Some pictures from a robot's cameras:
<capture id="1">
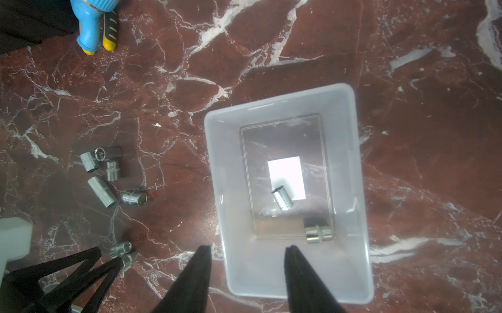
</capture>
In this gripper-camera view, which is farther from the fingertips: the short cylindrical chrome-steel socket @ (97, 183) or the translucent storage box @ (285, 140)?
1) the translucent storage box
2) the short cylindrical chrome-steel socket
2)
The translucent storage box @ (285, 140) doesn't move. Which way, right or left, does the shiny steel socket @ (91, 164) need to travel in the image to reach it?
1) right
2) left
1)
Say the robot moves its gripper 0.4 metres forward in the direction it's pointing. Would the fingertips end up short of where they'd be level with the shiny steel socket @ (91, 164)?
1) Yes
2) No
2)
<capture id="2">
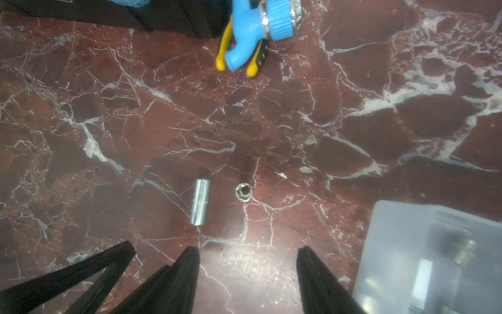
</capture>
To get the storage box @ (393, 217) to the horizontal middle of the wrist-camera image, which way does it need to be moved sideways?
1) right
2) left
2)
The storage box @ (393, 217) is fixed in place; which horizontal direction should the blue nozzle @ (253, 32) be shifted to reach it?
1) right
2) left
1)
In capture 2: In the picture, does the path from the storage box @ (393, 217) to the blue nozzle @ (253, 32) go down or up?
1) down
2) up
2)
